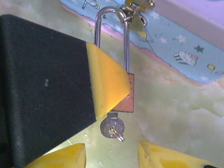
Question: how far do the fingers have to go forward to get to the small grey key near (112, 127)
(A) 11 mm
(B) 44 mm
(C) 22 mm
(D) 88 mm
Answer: (A) 11 mm

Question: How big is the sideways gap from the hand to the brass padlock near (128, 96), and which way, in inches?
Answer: Right by 0.4 in

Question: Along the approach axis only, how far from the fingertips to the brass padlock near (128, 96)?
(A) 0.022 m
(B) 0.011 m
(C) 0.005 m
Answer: (A) 0.022 m

